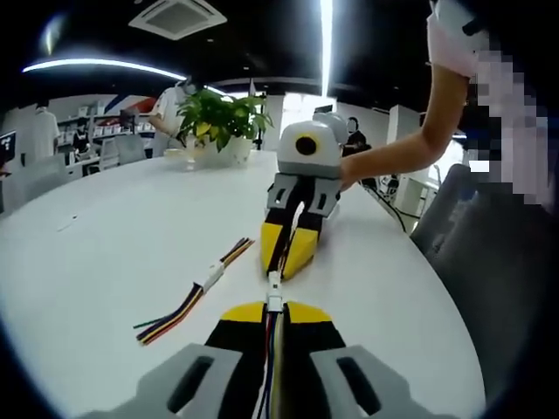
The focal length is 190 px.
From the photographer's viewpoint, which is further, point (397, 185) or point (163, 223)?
point (397, 185)

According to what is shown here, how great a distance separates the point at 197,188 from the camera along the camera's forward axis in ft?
1.302

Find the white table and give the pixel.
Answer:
(113,227)

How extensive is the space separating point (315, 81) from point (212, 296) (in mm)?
5625

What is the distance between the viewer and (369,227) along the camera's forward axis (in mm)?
293

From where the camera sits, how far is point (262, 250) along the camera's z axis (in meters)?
0.162

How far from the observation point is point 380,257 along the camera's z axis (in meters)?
0.206

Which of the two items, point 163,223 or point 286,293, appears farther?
point 163,223

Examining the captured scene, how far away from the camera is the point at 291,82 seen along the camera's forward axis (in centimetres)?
433.7

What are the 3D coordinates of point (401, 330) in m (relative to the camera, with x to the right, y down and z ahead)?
(0.102, 0.094, 0.104)

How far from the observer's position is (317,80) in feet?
13.129

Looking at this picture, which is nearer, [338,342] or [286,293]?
[338,342]

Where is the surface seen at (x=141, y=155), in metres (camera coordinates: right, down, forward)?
(-1.854, -0.818, 1.891)

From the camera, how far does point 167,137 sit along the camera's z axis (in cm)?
106.3

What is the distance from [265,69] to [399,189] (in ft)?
14.617

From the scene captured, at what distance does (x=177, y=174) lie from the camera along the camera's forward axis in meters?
0.529

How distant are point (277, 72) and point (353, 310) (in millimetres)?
5484

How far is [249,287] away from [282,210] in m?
0.083
